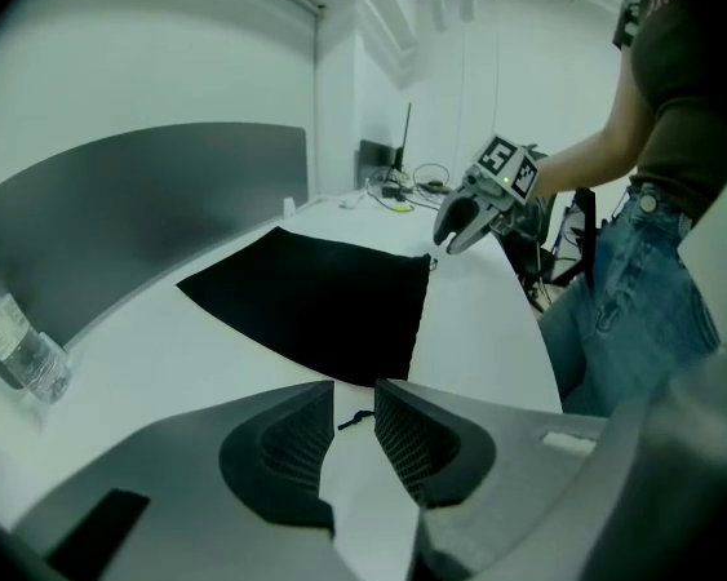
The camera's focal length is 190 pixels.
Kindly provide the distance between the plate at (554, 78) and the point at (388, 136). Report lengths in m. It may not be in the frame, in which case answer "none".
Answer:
none
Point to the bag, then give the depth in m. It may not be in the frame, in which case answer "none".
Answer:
(319, 297), 0.244 m
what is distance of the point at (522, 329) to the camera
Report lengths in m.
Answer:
0.220 m.
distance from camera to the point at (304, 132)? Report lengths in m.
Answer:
0.455 m.
